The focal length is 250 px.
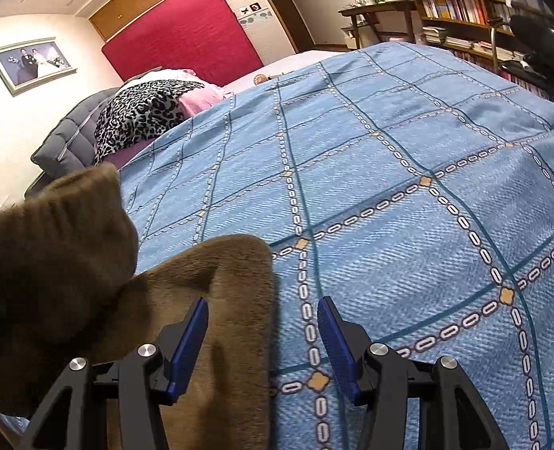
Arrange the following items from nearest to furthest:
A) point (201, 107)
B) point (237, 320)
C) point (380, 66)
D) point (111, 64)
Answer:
point (237, 320) → point (380, 66) → point (201, 107) → point (111, 64)

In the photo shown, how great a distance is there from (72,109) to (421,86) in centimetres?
221.0

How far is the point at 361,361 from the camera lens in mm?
67

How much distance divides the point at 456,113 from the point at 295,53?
12.601ft

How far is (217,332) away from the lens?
0.134 meters

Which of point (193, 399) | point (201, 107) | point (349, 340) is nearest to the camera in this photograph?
point (349, 340)

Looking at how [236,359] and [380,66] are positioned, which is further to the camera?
[380,66]

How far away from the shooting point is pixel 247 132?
47.9cm

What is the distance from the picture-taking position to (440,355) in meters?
0.100

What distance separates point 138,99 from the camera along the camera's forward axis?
99.9 centimetres

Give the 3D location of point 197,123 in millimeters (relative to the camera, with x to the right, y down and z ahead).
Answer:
(-216, -286, 624)

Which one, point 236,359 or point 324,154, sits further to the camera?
point 324,154

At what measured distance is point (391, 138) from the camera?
0.899ft

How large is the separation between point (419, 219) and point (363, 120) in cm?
22.0

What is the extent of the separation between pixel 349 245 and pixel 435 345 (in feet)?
0.342

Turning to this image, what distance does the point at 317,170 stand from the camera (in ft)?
0.963

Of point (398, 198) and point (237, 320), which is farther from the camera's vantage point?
point (398, 198)

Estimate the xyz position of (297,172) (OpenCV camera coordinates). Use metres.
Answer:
(0.026, -0.067, 0.309)

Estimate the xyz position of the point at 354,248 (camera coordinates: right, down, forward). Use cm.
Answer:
(6.1, 1.7, 18.7)

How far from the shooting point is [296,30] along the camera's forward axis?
442.1 centimetres

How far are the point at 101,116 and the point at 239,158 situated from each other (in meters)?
1.513

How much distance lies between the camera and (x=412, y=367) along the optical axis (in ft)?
0.199

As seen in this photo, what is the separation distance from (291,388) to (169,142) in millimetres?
682
